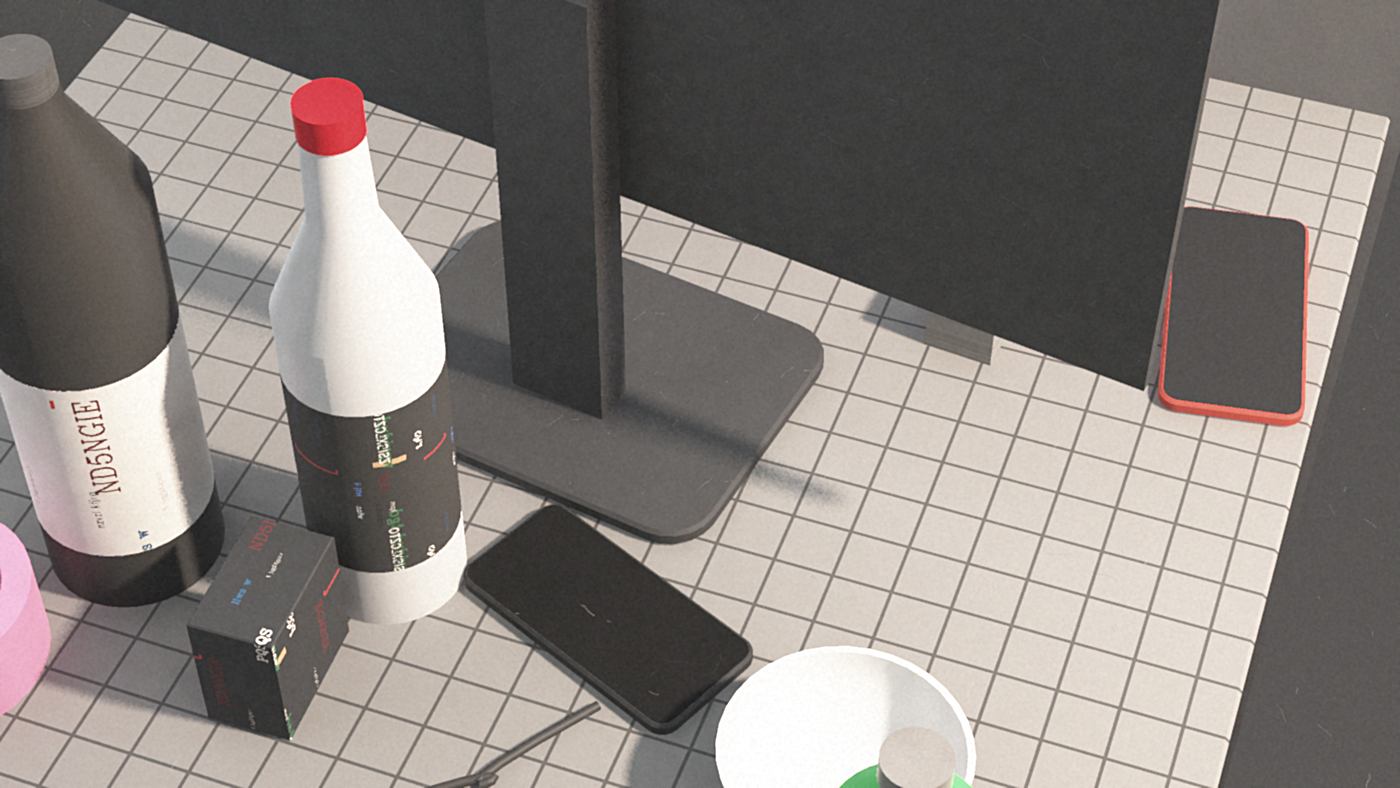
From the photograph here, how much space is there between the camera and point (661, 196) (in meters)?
1.19

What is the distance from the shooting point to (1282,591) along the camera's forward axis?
2314mm

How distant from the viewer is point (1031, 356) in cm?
133.5

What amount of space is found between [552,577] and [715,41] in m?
0.29

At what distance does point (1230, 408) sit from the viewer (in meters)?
1.30

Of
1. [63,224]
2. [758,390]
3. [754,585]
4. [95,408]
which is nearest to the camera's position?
[63,224]

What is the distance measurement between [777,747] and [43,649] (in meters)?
0.36

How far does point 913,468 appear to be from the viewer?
127.9 cm

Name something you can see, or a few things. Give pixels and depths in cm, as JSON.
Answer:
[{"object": "monitor", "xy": [778, 150], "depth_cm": 113.0}, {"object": "box", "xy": [269, 627], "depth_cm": 111.4}]

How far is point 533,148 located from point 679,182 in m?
0.07

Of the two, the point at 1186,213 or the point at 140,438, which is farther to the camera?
the point at 1186,213

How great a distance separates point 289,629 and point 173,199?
15.34 inches

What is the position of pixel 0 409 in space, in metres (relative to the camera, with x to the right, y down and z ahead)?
(-0.373, 0.008, 1.306)

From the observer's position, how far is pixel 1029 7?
3.292 feet

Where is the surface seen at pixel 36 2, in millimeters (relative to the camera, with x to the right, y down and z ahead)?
(-794, -468, 2931)

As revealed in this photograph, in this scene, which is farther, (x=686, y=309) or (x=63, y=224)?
(x=686, y=309)

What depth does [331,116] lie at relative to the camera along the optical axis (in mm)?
1008

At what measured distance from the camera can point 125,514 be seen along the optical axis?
1165mm
